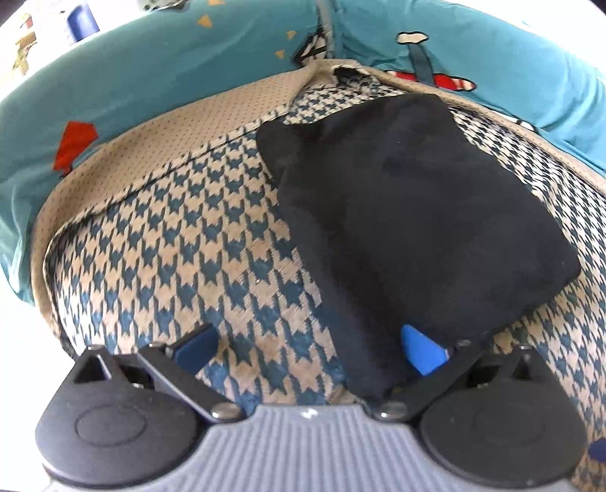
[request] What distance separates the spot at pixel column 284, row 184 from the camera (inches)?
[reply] Approx. 7.0 inches
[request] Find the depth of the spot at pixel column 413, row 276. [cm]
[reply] Approx. 15.7 centimeters
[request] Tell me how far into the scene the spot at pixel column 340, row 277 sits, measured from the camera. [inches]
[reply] Approx. 5.8 inches
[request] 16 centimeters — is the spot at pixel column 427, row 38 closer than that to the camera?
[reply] No
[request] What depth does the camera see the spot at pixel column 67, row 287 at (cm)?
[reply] Approx. 17.2 centimeters
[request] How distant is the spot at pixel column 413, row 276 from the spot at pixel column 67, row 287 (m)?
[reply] Approx. 0.267 meters
